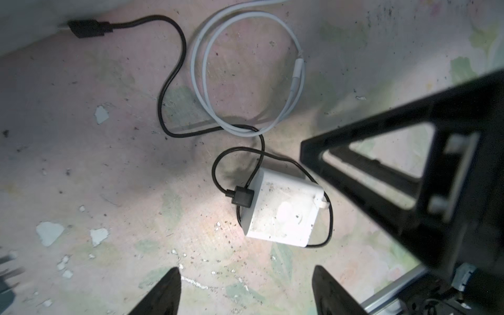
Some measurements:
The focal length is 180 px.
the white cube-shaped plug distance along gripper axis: 4.6 centimeters
